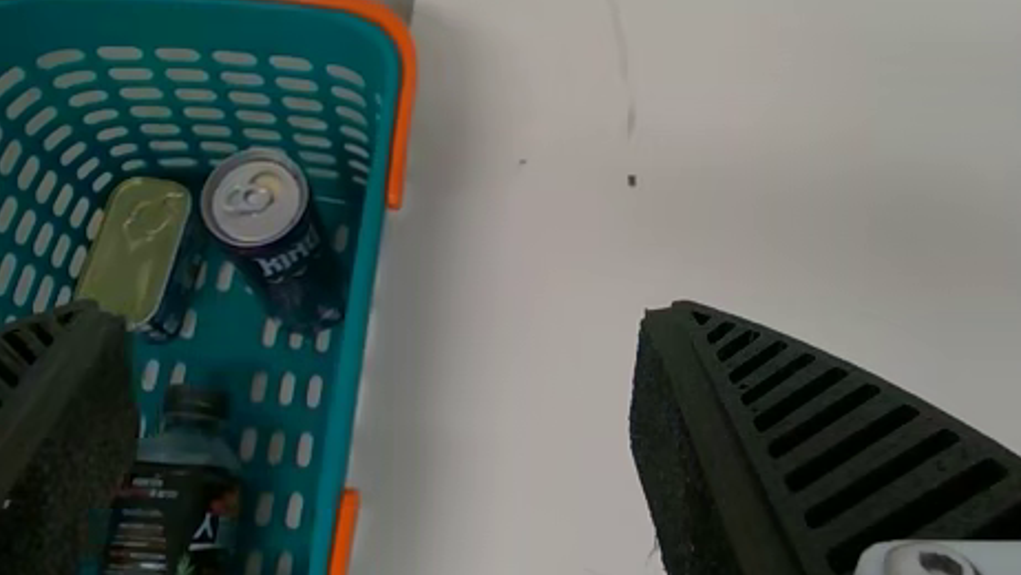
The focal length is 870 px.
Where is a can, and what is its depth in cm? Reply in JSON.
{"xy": [257, 206], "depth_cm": 44.2}
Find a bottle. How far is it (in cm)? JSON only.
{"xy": [173, 516], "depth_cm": 46.6}
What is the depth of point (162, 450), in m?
0.485
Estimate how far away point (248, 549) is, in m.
0.526
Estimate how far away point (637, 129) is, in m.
0.463
